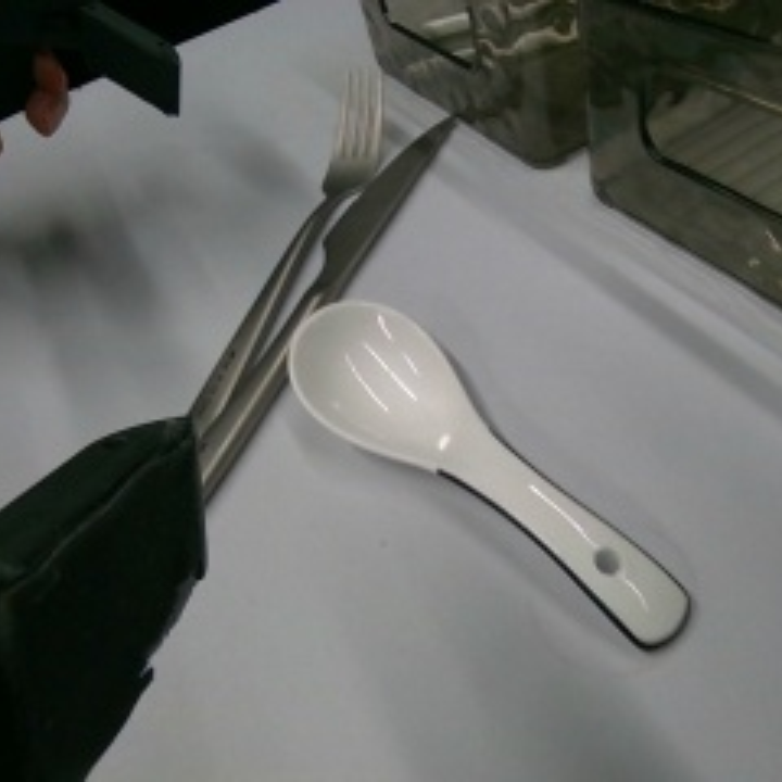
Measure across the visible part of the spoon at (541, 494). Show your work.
Physical span ≈ 13.1 cm
Edges: (301, 326), (685, 595)
Span in pixels = √((685 - 301)² + (595 - 326)²) = 469 px
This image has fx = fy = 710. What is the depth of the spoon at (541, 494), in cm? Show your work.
Depth = focal length × physical span / span in pixels = 710 × 13.1 / 469 = 19.8 cm
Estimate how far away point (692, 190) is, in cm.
21.4
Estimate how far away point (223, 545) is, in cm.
20.1
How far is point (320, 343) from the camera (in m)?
0.214
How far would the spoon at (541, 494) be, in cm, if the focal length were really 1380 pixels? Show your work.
Depth = focal length × physical span / span in pixels = 1380 × 13.1 / 469 = 38.5 cm
